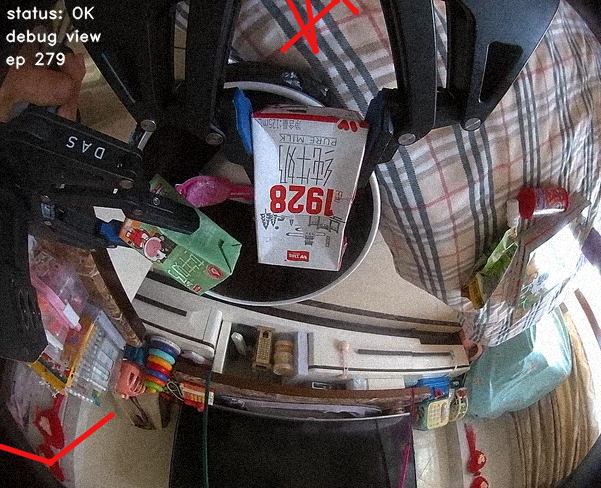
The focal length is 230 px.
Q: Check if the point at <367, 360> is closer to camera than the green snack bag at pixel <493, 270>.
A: No
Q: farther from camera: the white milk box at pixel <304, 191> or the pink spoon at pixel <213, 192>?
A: The pink spoon
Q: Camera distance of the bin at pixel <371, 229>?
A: About 170mm
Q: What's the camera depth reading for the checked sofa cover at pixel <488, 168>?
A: About 152mm
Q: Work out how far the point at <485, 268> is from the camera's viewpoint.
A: About 204mm
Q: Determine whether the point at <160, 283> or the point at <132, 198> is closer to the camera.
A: The point at <132, 198>
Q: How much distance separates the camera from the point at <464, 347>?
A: About 1254mm
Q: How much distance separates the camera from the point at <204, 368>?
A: About 818mm
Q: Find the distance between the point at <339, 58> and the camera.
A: About 111mm
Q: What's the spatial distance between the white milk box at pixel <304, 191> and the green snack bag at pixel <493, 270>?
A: About 245mm
